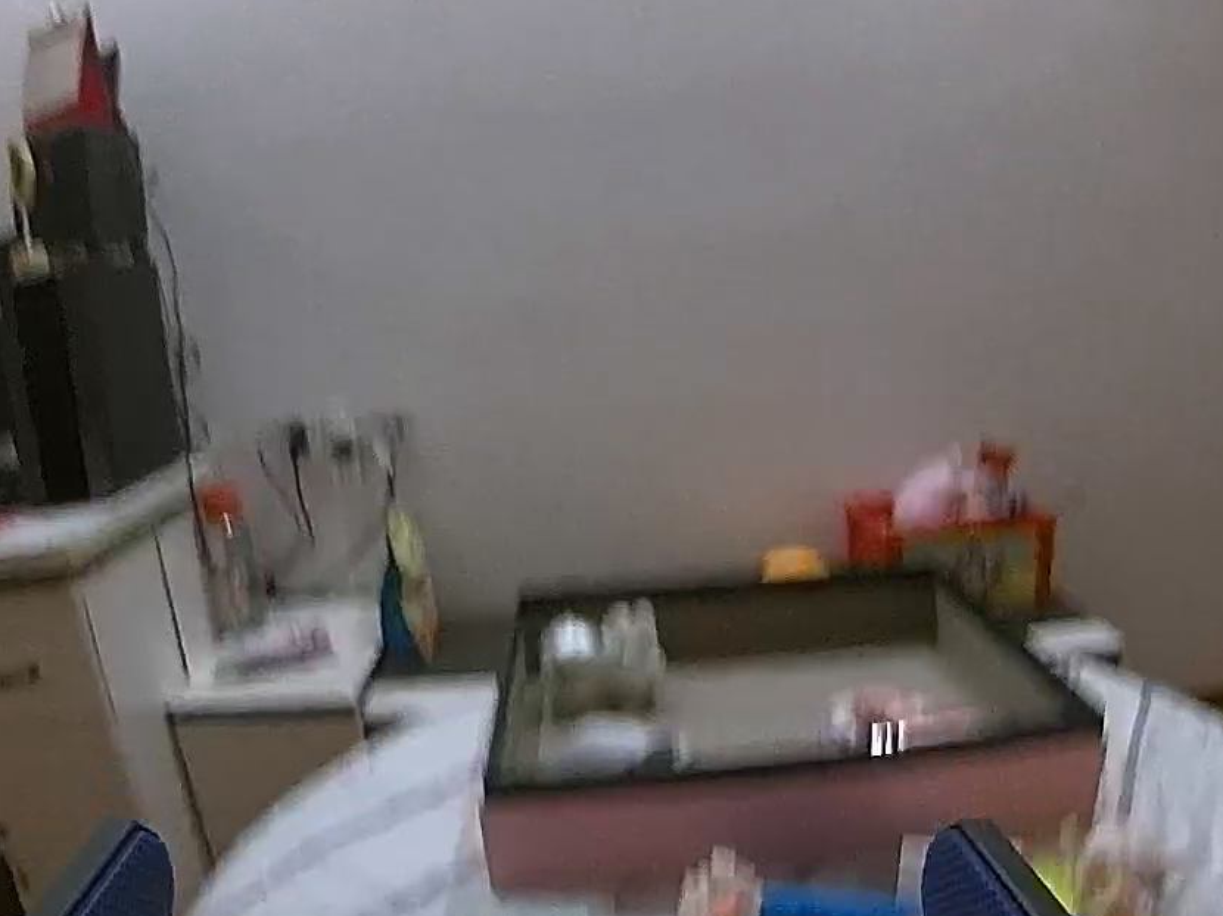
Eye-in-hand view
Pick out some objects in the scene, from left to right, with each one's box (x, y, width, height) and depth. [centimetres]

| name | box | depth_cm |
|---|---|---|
| black computer tower | [9, 246, 177, 258] | 119.5 |
| pink open box | [482, 571, 620, 333] | 54.1 |

